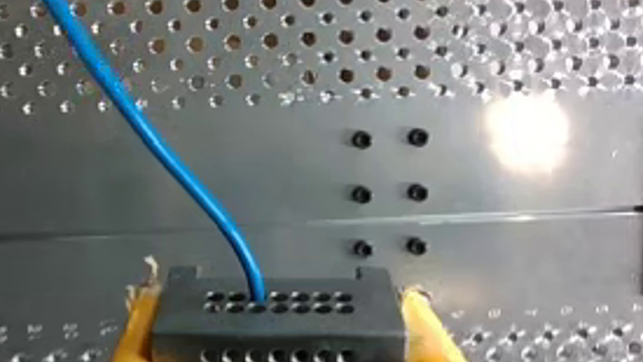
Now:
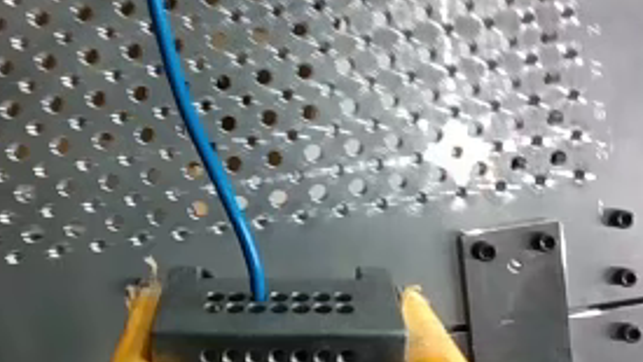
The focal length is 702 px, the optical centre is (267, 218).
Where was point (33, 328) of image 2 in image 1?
[257, 164]
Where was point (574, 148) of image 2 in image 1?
out of view
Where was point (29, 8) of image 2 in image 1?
out of view
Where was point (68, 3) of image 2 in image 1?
out of view
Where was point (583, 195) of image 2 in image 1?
out of view
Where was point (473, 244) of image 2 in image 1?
out of view
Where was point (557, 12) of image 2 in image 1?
out of view
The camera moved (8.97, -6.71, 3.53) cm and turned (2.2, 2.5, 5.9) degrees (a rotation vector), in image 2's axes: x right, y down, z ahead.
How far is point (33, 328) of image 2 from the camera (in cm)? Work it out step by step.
In image 1: (257, 164)
Lens distortion: small
Without the rotation = (257, 164) rotated by (-2.2, -2.5, -5.9) degrees = (222, 194)
Disparity in x = 222 - 33 = 189 px
Pixels from centre = 222 - 267 = -45 px
Depth = (focal length * move right - pixels from centre * move ahead) / disparity = (702 * 8.97 - (-45) * 3.53) / 189 = (6296.94 - (-158.85)) / 189 = 6455.79 / 189 = 34.2 cm
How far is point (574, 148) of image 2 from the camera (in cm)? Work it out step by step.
In image 1: out of view, so can't triangulate
Estimated depth: about 35.1 cm
